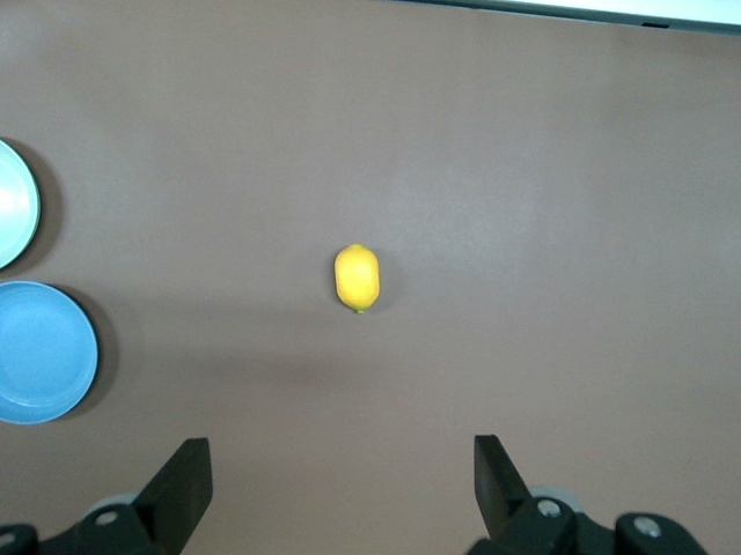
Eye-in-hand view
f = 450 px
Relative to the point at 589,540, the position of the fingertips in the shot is higher.
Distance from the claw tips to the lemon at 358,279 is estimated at 407 millimetres.
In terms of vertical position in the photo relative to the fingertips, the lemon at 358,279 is further up.
